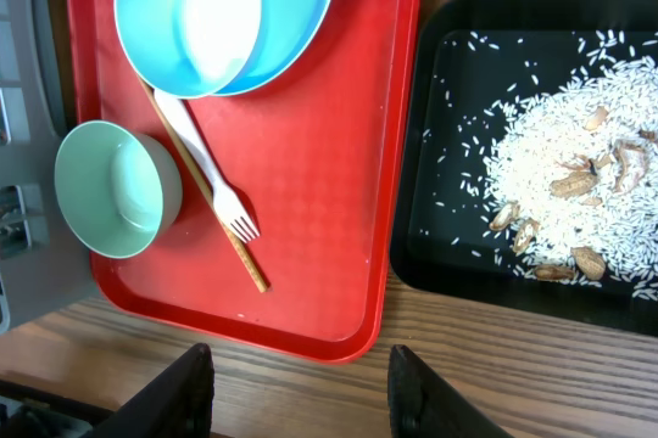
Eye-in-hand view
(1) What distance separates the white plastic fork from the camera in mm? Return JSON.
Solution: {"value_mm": 345}
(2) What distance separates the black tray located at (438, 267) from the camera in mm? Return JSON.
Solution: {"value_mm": 303}
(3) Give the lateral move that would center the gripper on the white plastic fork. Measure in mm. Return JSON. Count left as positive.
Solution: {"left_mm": 64}
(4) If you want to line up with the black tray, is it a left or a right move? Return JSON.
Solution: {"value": "right"}
